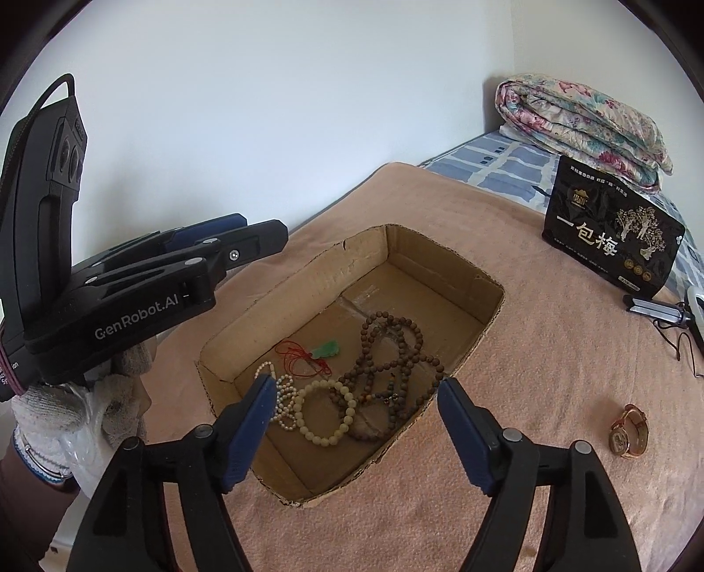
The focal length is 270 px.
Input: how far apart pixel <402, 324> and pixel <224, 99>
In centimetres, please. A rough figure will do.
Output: 36
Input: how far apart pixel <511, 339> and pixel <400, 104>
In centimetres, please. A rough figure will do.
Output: 52
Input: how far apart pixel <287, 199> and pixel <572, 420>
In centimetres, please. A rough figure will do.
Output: 49
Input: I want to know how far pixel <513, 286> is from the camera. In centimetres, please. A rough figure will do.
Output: 30
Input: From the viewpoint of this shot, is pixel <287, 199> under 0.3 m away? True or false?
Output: false
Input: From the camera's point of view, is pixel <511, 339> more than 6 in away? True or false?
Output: true
